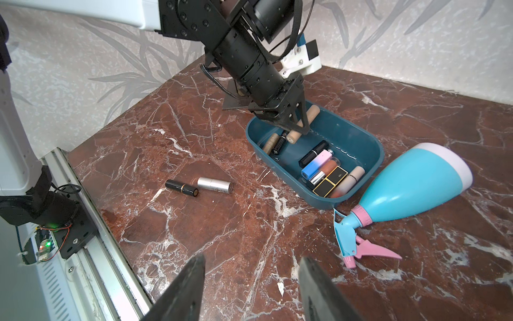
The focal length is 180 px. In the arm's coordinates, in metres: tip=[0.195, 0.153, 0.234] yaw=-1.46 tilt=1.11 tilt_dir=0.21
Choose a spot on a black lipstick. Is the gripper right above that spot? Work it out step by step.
Black lipstick: at (182, 188)
Where the gripper would land: (280, 292)
Gap right in the picture: about -0.196 m
Gap up in the picture: about 0.176 m
Picture right, in the arm's axes = (cos(yaw), sin(yaw)) = (cos(-1.46), sin(-1.46)) = (0.111, -0.994)
Picture up, in the arm's axes = (-sin(yaw), cos(yaw)) = (0.994, 0.111)
Move = gap right * picture right + gap up * picture up = -0.196 * (0.111, -0.994) + 0.176 * (0.994, 0.111) = (0.153, 0.214) m
Target = tip + move = (0.195, 0.153) + (0.153, 0.214) = (0.348, 0.367) m
Distance to move = sqrt(0.153^2 + 0.214^2) = 0.263 m
Lined up (within 0.02 m)? 0.263 >= 0.02, so no
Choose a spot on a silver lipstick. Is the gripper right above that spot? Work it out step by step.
Silver lipstick: at (215, 185)
Where the gripper would land: (280, 292)
Gap right in the picture: about -0.119 m
Gap up in the picture: about 0.175 m
Picture right, in the arm's axes = (cos(yaw), sin(yaw)) = (cos(-1.46), sin(-1.46)) = (0.111, -0.994)
Picture up, in the arm's axes = (-sin(yaw), cos(yaw)) = (0.994, 0.111)
Move = gap right * picture right + gap up * picture up = -0.119 * (0.111, -0.994) + 0.175 * (0.994, 0.111) = (0.161, 0.138) m
Target = tip + move = (0.195, 0.153) + (0.161, 0.138) = (0.356, 0.291) m
Distance to move = sqrt(0.161^2 + 0.138^2) = 0.212 m
Lined up (within 0.02 m)? 0.212 >= 0.02, so no
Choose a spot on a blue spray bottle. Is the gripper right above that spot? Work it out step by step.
Blue spray bottle: at (411, 183)
Where the gripper would land: (280, 292)
Gap right in the picture: about 0.204 m
Gap up in the picture: about 0.119 m
Picture right, in the arm's axes = (cos(yaw), sin(yaw)) = (cos(-1.46), sin(-1.46)) = (0.111, -0.994)
Picture up, in the arm's axes = (-sin(yaw), cos(yaw)) = (0.994, 0.111)
Move = gap right * picture right + gap up * picture up = 0.204 * (0.111, -0.994) + 0.119 * (0.994, 0.111) = (0.141, -0.190) m
Target = tip + move = (0.195, 0.153) + (0.141, -0.190) = (0.336, -0.037) m
Distance to move = sqrt(0.141^2 + (-0.190)^2) = 0.237 m
Lined up (within 0.02 m)? 0.237 >= 0.02, so no
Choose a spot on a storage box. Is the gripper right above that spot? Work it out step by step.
Storage box: at (353, 136)
Where the gripper would land: (280, 292)
Gap right in the picture: about 0.167 m
Gap up in the picture: about 0.236 m
Picture right, in the arm's axes = (cos(yaw), sin(yaw)) = (cos(-1.46), sin(-1.46)) = (0.111, -0.994)
Picture up, in the arm's axes = (-sin(yaw), cos(yaw)) = (0.994, 0.111)
Move = gap right * picture right + gap up * picture up = 0.167 * (0.111, -0.994) + 0.236 * (0.994, 0.111) = (0.253, -0.140) m
Target = tip + move = (0.195, 0.153) + (0.253, -0.140) = (0.448, 0.013) m
Distance to move = sqrt(0.253^2 + (-0.140)^2) = 0.289 m
Lined up (within 0.02 m)? 0.289 >= 0.02, so no
